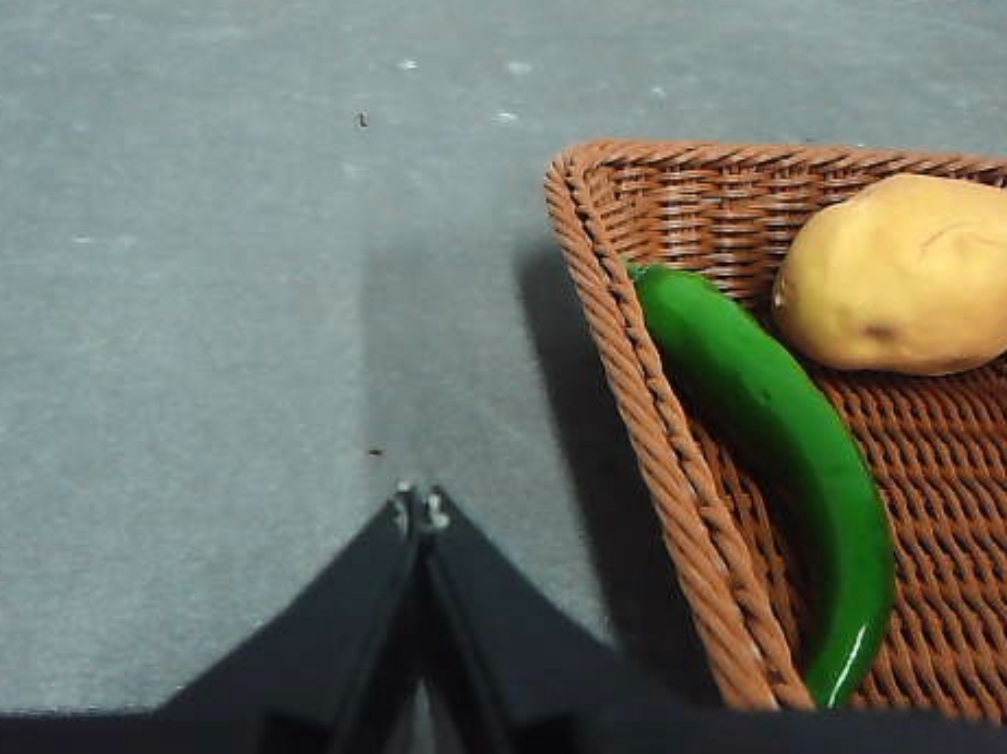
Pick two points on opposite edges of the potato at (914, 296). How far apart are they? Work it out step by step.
Real size ≈ 6.3 cm
Edge pixels: (909, 373), (922, 179)
Size in the image = √((922 - 909)² + (373 - 179)²) = 194 px
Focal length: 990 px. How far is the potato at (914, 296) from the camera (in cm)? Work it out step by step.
Distance = focal length · real size / size in the image = 990 · 6.3 / 194 = 32.1 cm
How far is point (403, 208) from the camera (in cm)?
43.3
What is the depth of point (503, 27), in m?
0.635
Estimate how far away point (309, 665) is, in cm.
8.6
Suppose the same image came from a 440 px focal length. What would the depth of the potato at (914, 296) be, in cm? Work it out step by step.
Distance = focal length · real size / size in the image = 440 · 6.3 / 194 = 14.3 cm
